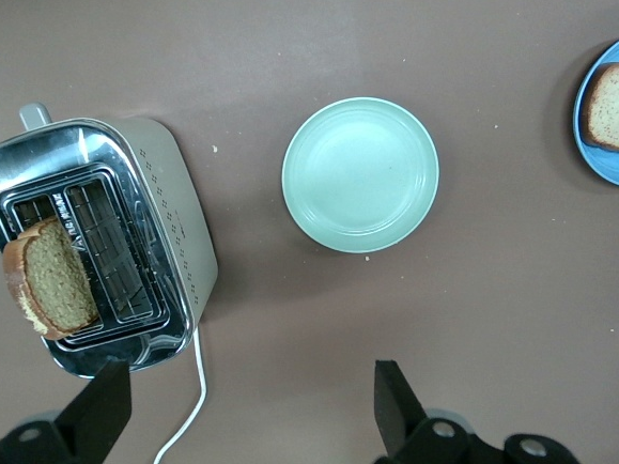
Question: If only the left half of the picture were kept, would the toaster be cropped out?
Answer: No

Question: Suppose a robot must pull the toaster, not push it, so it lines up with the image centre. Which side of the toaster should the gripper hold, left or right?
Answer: Right

